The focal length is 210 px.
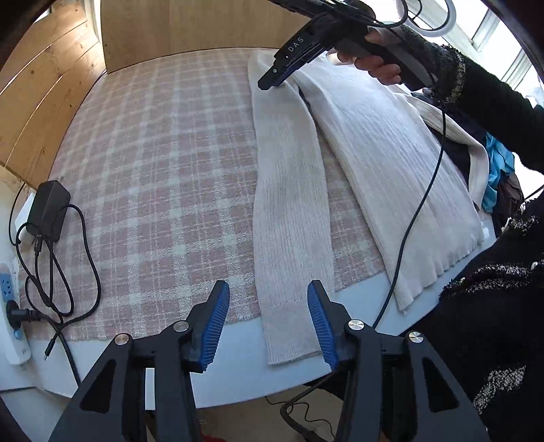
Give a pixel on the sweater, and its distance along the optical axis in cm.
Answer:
(380, 163), 24.8 cm

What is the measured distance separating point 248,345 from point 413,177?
306 mm

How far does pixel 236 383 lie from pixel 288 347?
55mm

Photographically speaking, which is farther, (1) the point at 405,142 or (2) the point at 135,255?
(1) the point at 405,142

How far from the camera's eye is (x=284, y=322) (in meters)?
0.160

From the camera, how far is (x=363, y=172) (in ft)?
0.770

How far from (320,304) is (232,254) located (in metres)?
0.099

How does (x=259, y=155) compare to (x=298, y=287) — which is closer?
(x=298, y=287)

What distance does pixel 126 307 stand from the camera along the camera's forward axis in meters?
0.148

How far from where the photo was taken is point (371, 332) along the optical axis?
0.070 metres

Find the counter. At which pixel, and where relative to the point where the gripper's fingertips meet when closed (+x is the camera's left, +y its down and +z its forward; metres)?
(237, 367), offset (0.025, 0.079, 0.016)

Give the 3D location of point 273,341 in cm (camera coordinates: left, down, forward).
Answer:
(-0.4, 9.0, 15.4)

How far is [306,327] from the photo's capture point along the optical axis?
16.1cm

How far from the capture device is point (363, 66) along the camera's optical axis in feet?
0.623

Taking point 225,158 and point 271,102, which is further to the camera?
point 271,102

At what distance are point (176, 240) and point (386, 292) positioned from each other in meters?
0.210

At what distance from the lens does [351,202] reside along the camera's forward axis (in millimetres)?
214

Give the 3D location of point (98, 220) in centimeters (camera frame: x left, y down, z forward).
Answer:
(18.0, -1.0, 16.8)

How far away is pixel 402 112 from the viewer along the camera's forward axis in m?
0.328
